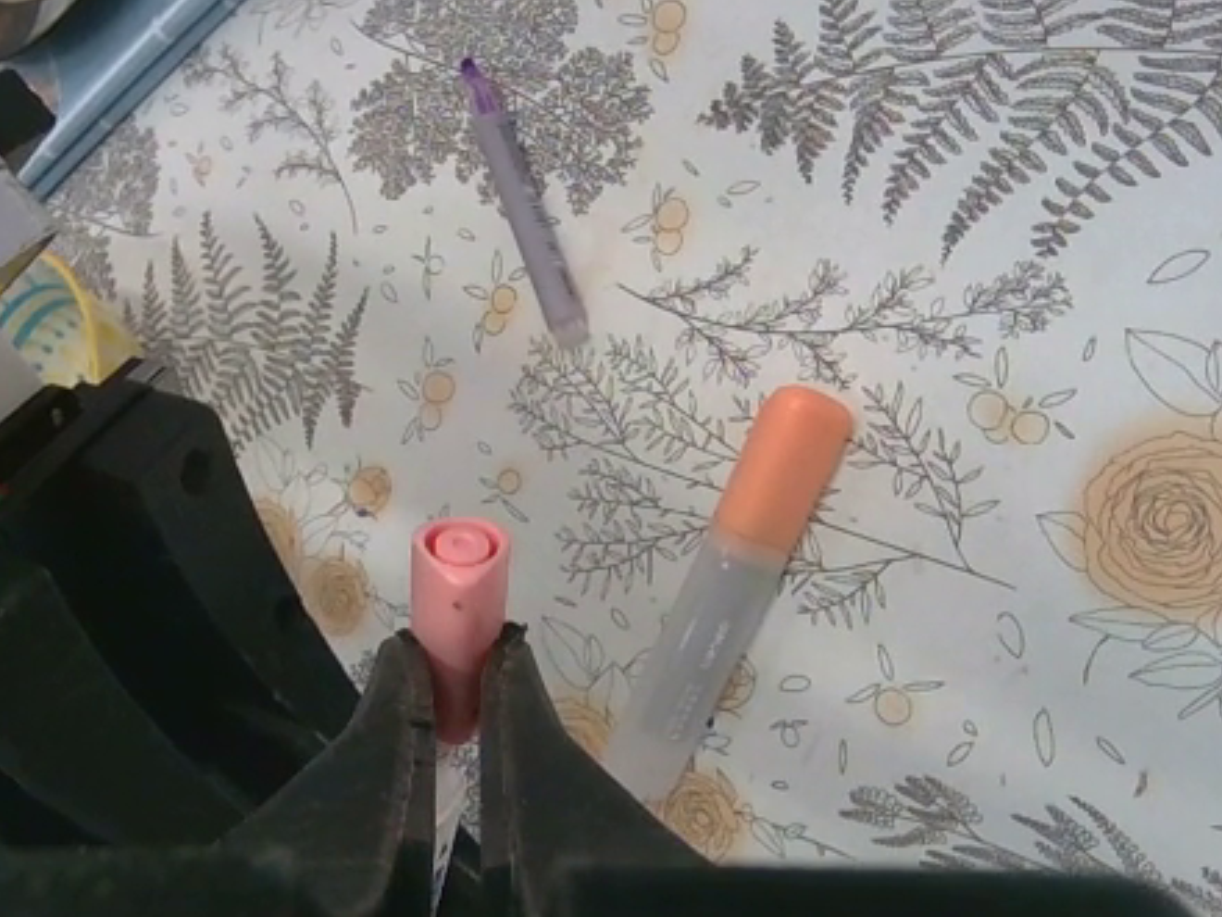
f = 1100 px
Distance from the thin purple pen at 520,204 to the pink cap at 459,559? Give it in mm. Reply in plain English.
Approximately 227 mm.
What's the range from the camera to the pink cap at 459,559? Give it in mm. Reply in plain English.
Maybe 134 mm.
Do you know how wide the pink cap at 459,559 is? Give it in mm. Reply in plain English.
11 mm
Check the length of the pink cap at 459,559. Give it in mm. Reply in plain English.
Somewhere around 28 mm.
